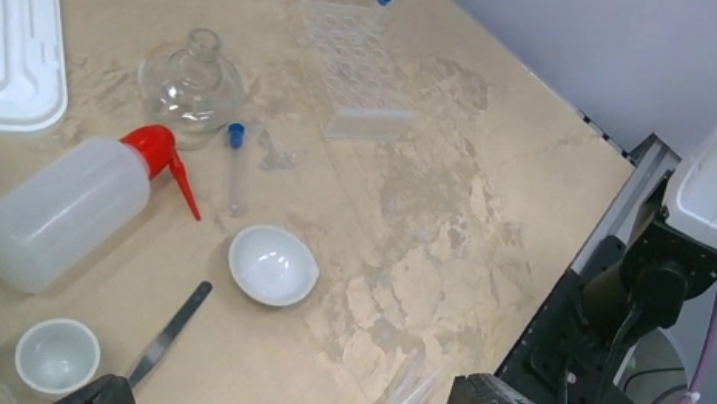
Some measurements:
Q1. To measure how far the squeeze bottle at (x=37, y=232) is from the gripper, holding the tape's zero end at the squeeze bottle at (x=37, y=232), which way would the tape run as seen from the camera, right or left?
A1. right

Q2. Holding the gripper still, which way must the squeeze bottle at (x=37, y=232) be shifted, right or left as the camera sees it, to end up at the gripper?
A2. right

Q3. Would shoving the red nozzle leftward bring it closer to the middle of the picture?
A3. no

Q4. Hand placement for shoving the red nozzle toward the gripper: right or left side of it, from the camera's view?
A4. left

